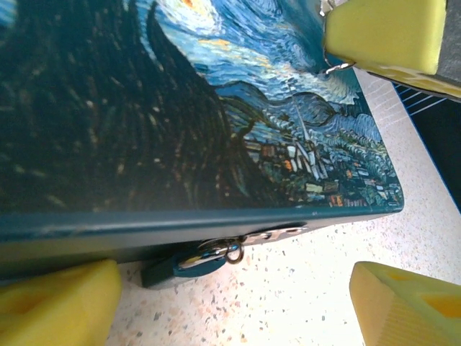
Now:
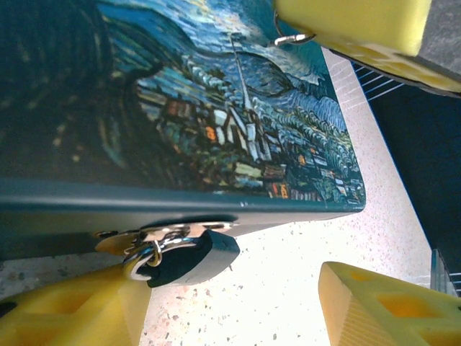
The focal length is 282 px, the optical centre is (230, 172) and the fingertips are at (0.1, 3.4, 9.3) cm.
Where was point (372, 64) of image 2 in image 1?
[404, 81]
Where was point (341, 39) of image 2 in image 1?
[376, 64]
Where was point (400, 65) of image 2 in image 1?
[425, 81]
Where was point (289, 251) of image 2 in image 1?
[335, 247]
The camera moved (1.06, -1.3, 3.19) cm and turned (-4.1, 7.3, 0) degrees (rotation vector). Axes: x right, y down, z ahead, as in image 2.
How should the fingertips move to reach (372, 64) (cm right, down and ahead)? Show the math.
In image 1: (404, 81)
Lens distortion: small, but the shift is too small to rely on once the turn is undone
Depth by eye ~ 9.5 cm
Right of the camera = (x - centre x) * depth / focal length = (372 - 230) * 9.5 / 282 = 4.8 cm
Down from the camera = (y - centre y) * depth / focal length = (64 - 172) * 9.5 / 282 = -3.6 cm
Offset = (right, down, depth) - fingertips = (4.8, -3.6, 9.5) - (0.1, 3.4, 9.3) = (4.7, -7.0, 0.2) cm
Between the fingers? no
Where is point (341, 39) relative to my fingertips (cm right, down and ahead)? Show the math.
In image 1: (376, 64)
Lens distortion: small
Without the rotation = (376, 64) rotated by (4.1, -7.3, 0) degrees = (337, 47)
Disparity in y = 47 - 39 = 8 px, too small to triangulate
Depth by eye ~ 7.6 cm
Right of the camera = (x - centre x) * depth / focal length = (341 - 230) * 7.6 / 282 = 3.0 cm
Down from the camera = (y - centre y) * depth / focal length = (39 - 172) * 7.6 / 282 = -3.6 cm
Offset = (right, down, depth) - fingertips = (3.0, -3.6, 7.6) - (0.1, 3.4, 9.3) = (2.9, -7.0, -1.7) cm
Between the fingers? no
